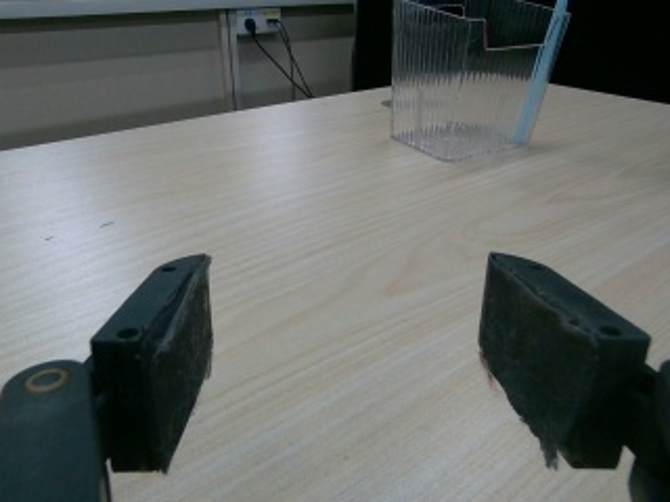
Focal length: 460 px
Of the two, point [135, 93] and the blue strip seen at [541, 70], which is closest to the camera?
=> blue strip seen at [541, 70]
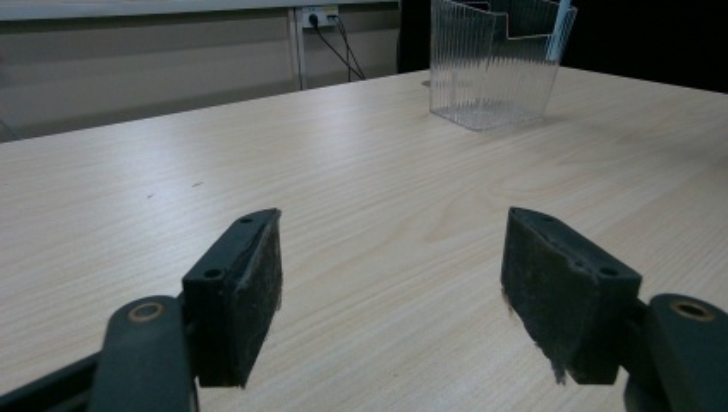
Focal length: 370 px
Of the two, point [232, 308] and the container seen at [493, 66], which is closest to the camera?
=> point [232, 308]
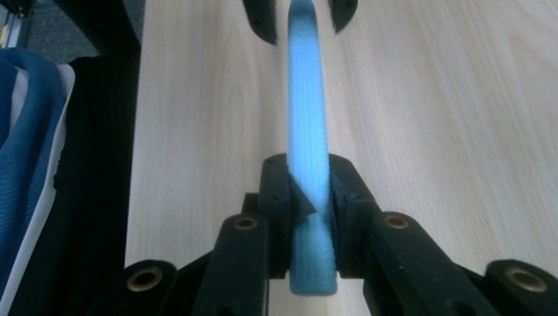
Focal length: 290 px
Of the two, the light-blue toothbrush seen at [307, 124] and point [440, 15], which is closest to the camera?
=> light-blue toothbrush seen at [307, 124]
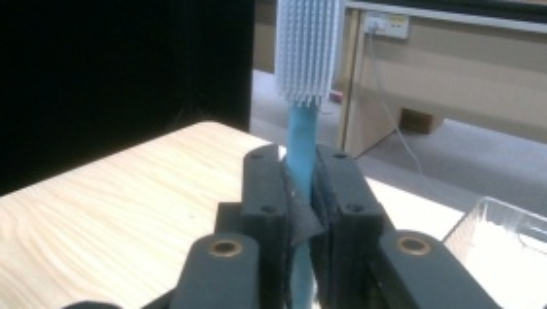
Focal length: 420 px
Of the two, point [213, 109] and the handle seen at [298, 160], which is closest to the camera?
=> handle seen at [298, 160]
